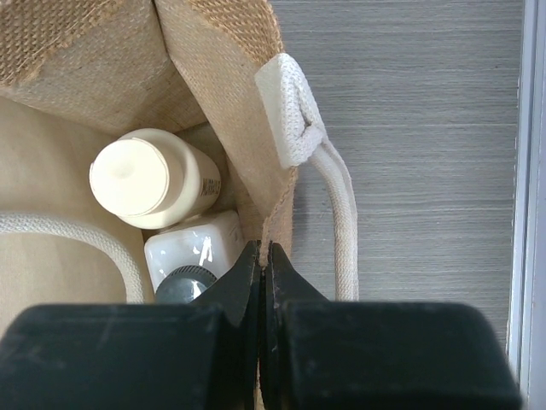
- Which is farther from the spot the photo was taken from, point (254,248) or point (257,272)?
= point (254,248)
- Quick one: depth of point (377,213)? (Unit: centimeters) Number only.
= 35.7
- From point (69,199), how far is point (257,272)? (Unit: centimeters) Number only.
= 16.5
